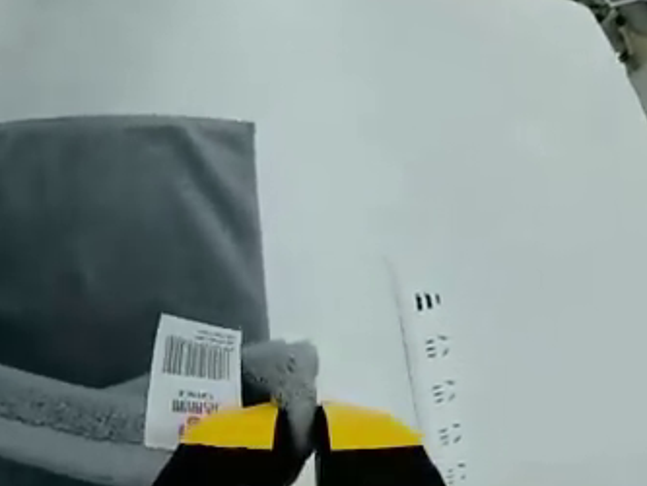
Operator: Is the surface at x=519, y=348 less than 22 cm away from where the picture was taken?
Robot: no
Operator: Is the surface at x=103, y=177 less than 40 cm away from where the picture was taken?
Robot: yes
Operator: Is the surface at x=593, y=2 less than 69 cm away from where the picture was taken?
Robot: no
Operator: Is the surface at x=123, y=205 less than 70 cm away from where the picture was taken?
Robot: yes
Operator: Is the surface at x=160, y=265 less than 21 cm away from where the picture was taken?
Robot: no
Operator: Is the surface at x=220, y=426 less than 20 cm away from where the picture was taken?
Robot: yes
